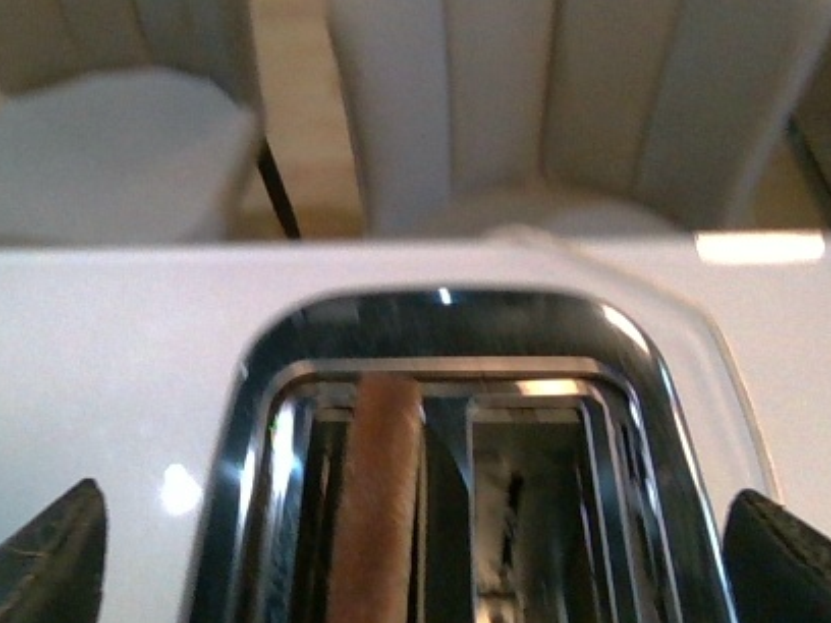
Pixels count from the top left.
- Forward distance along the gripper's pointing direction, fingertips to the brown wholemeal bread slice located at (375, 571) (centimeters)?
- ~6.7 cm
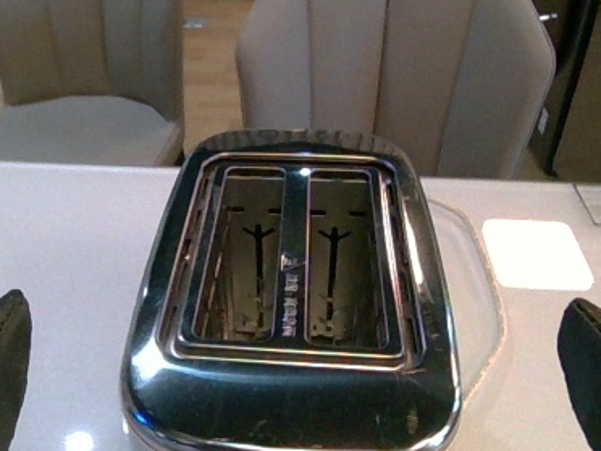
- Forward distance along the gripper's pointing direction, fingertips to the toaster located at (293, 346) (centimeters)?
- ~13.4 cm
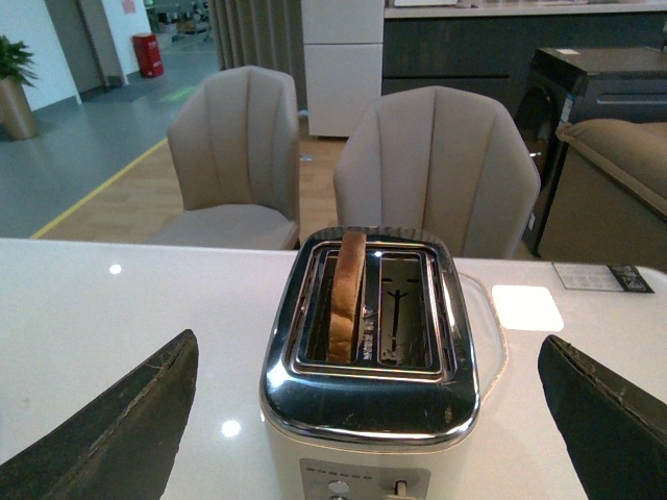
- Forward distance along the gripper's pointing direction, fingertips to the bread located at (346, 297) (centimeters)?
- ~18.4 cm
